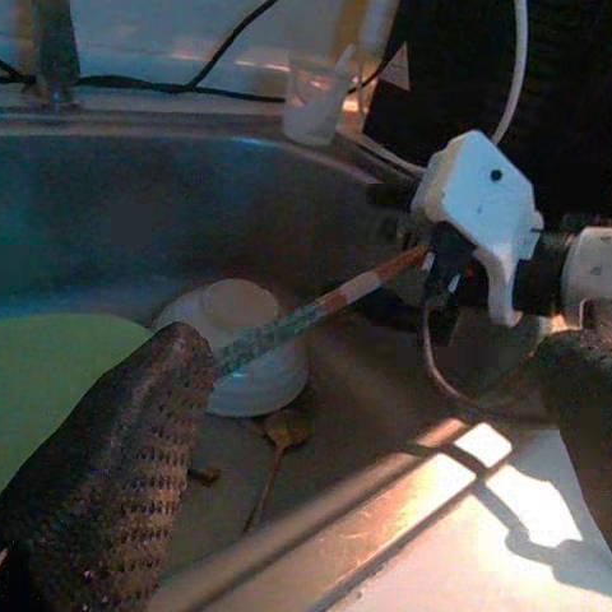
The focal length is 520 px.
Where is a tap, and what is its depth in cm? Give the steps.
Pixel: (55, 45)
Endpoints: (36, 56), (77, 53)
Size in pixels = √((77 − 36)² + (56 − 53)²) = 41 px
Actual size ≈ 2.8 cm
Distance from the camera = focal length × actual size ÷ size in pixels = 520 × 2.8 ÷ 41 = 35.5 cm
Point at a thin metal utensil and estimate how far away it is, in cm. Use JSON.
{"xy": [287, 426], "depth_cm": 43.6}
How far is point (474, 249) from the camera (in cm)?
25.4
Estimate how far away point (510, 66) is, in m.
0.42
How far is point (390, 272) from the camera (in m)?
0.28
